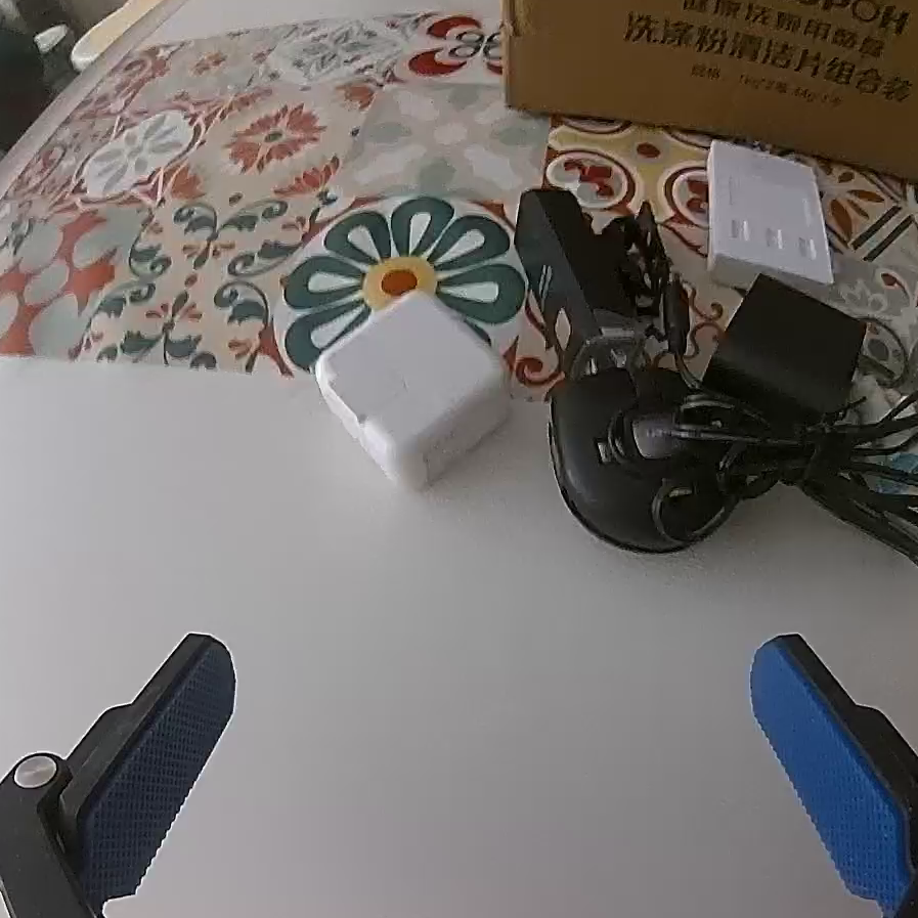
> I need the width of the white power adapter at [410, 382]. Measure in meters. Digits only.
0.044
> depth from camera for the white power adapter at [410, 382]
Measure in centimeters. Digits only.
16.9
